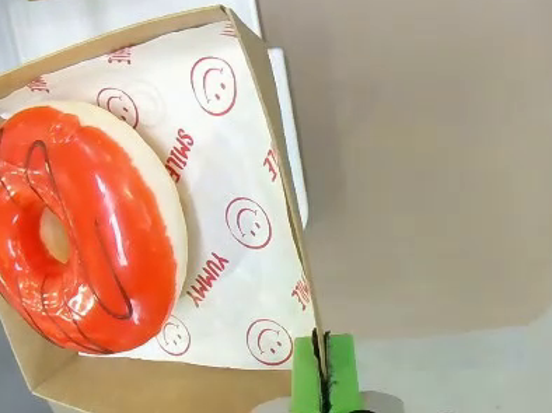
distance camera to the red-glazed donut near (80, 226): 14 centimeters.
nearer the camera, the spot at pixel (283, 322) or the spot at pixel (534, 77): The spot at pixel (283, 322).
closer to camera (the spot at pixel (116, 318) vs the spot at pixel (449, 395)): The spot at pixel (116, 318).
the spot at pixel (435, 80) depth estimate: 40 centimeters.
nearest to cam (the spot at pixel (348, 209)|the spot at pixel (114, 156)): The spot at pixel (114, 156).
